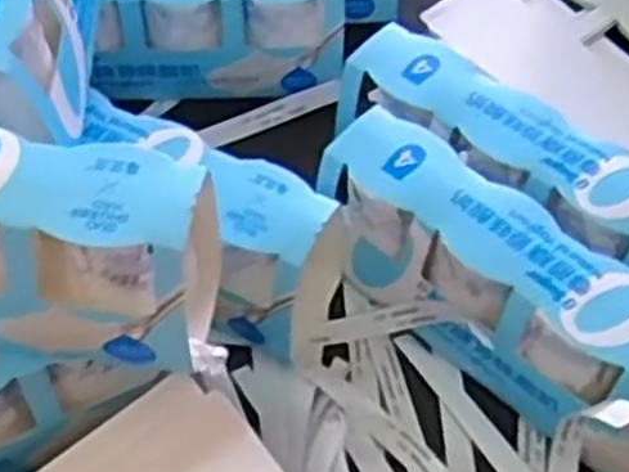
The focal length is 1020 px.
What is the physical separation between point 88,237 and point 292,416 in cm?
19.7

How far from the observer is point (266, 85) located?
0.687 m

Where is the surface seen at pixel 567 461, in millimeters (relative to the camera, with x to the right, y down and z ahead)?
(133, 117, 545)

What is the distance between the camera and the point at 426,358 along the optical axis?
0.594 meters

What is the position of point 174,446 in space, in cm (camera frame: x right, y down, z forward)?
(-6.5, 9.7, 48.0)

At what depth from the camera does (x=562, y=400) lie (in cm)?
53.5

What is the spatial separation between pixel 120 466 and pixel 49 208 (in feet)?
0.425

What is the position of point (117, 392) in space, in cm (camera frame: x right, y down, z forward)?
(-9.9, 7.9, 51.9)

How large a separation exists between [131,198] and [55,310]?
0.217ft

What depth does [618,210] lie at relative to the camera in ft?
1.753

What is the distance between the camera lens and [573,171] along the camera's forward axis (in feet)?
1.805

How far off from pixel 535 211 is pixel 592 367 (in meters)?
0.085

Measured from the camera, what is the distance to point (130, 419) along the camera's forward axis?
0.481m

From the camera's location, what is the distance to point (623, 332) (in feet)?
1.637

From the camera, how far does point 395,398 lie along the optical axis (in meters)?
0.582

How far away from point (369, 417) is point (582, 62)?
0.311 metres

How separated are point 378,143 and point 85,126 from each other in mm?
163

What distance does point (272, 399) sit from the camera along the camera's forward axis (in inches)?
22.61
